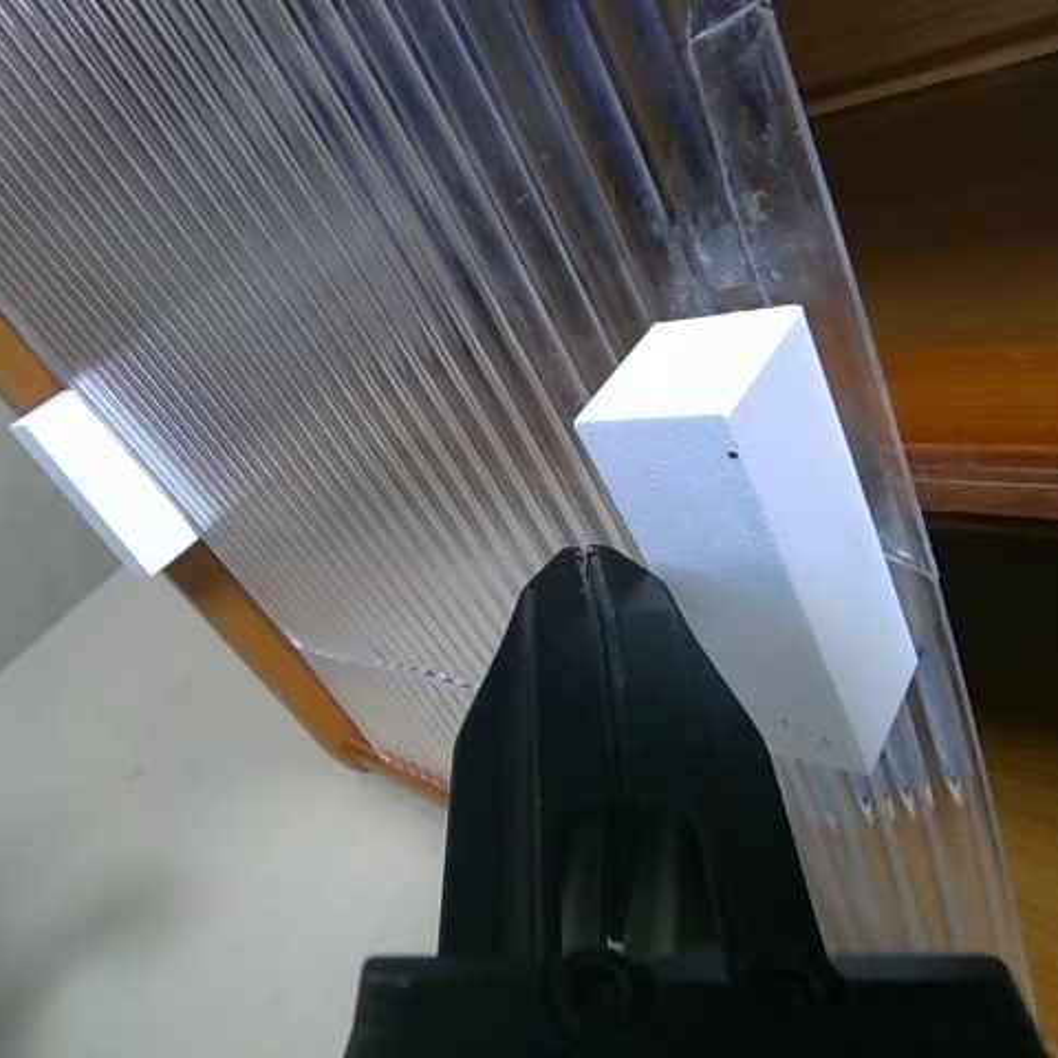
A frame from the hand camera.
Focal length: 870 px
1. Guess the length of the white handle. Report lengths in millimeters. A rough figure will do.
Roughly 54 mm.
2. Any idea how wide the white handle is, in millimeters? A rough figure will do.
Roughly 23 mm.
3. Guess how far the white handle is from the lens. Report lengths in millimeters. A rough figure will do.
Roughly 84 mm.
